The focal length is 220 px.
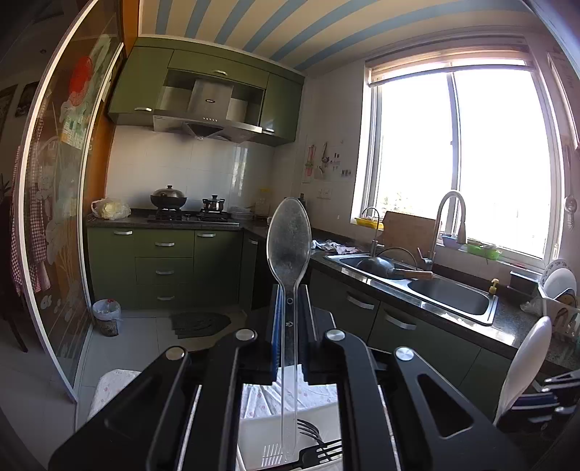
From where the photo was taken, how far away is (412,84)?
1144mm

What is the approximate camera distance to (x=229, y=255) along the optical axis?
176.5 cm

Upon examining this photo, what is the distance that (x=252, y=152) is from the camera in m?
2.245

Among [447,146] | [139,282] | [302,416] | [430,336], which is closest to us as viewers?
[302,416]

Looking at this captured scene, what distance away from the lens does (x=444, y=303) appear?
819mm

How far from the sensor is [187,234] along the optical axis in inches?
60.83

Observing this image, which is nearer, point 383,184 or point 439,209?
point 439,209

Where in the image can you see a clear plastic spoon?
(289, 236)

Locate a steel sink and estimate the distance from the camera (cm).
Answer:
(435, 290), 87.2 cm

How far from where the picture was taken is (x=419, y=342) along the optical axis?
55.5 cm

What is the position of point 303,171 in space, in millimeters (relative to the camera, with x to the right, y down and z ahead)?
(142, -614, 2027)

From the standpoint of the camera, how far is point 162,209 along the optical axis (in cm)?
167.0

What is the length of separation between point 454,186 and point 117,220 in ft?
7.287

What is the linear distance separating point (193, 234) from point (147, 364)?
1.000 meters

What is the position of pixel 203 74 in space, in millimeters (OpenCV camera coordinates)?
(-722, -1393, 1430)

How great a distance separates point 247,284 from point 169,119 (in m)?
1.471

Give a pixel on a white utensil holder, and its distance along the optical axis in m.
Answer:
(326, 417), 0.155 m

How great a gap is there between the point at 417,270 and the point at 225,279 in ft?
4.784

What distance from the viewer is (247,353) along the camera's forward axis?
72 millimetres

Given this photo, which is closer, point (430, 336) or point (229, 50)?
point (430, 336)
